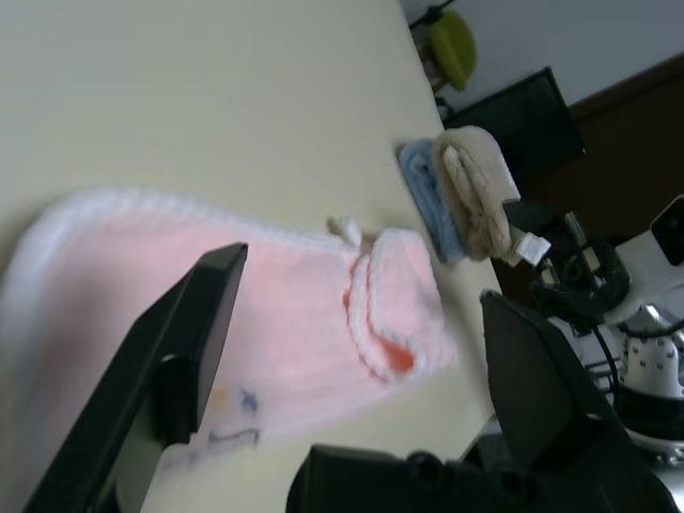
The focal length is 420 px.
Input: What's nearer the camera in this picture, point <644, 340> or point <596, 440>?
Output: Point <596, 440>
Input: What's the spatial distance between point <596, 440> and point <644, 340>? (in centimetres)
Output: ~40.0 centimetres
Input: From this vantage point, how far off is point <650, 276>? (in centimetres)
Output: ~33.1 centimetres
